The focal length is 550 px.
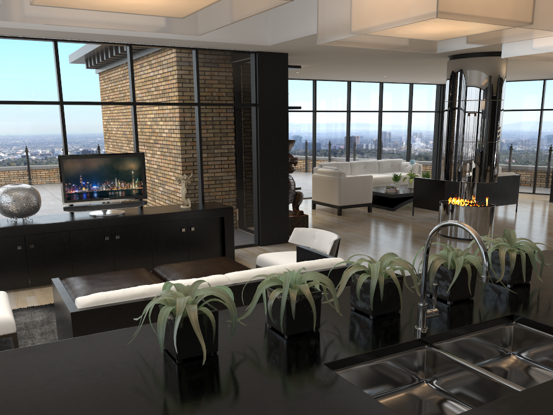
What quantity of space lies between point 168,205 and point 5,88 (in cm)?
227

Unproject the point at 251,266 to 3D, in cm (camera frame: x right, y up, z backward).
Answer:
(-32, -76, -694)

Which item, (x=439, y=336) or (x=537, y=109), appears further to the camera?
(x=537, y=109)

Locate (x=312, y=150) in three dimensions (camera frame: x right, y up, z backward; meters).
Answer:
(0.85, 1.35, -13.11)

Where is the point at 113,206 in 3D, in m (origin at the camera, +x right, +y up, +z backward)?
(-1.95, 0.01, -6.60)

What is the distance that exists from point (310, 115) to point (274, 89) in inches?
204

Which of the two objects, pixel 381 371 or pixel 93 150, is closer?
pixel 381 371

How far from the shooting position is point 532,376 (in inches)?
76.5

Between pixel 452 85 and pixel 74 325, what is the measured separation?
685cm

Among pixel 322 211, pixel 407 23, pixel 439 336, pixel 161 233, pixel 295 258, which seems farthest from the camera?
pixel 322 211

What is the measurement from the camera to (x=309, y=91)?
12876 millimetres

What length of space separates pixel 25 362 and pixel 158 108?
5835 millimetres

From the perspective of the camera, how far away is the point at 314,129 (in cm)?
1301

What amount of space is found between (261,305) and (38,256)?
4618mm

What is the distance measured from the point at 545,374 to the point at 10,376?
1.81 metres

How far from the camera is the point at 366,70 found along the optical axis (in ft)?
34.8

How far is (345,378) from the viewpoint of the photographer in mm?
1699

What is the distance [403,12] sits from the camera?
4.90 feet

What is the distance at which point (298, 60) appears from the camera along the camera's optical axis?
8845 millimetres

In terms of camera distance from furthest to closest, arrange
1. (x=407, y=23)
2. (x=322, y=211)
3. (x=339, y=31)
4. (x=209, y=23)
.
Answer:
1. (x=322, y=211)
2. (x=339, y=31)
3. (x=209, y=23)
4. (x=407, y=23)

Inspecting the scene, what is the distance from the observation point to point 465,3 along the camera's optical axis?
1.43m

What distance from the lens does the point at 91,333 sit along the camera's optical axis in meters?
3.16

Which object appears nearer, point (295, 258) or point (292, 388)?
point (292, 388)
